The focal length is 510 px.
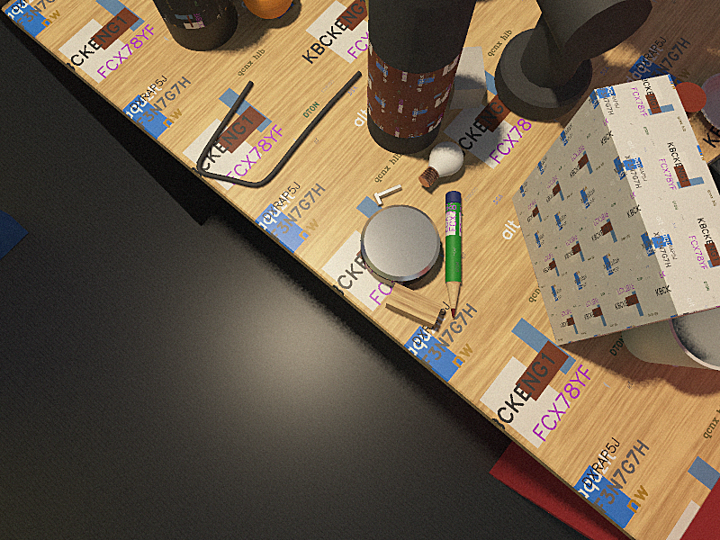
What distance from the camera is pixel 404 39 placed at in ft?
1.327

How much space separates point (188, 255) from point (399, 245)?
105.7 cm

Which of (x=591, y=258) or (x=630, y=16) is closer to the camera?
(x=591, y=258)

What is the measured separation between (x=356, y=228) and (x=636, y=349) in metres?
0.320

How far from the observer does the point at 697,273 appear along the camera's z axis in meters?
0.338

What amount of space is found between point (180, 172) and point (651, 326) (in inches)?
41.41

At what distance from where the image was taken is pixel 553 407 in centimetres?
52.5

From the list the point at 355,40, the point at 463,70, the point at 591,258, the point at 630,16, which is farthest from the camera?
the point at 355,40

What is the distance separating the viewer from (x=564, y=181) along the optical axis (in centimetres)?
44.6

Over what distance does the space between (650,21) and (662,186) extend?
16.15 inches

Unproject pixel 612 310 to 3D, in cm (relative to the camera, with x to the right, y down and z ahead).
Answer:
(20.6, 3.3, 41.2)

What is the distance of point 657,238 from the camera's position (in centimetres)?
34.3

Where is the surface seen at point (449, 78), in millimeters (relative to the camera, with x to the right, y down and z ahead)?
(84, -179, 474)

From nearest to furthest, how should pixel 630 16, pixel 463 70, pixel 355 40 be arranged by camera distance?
pixel 630 16 < pixel 463 70 < pixel 355 40

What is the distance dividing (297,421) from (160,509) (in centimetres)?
40.4

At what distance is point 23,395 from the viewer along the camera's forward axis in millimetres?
1355

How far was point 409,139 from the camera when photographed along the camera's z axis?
55.8 centimetres

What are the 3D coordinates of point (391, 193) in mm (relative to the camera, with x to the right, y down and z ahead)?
(37, -88, 579)

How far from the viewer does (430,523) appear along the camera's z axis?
1.273 m

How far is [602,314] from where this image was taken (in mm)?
430

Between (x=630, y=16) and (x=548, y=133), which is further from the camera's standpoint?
(x=548, y=133)

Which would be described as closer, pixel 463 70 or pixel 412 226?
pixel 412 226

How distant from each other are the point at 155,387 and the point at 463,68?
116.4 cm
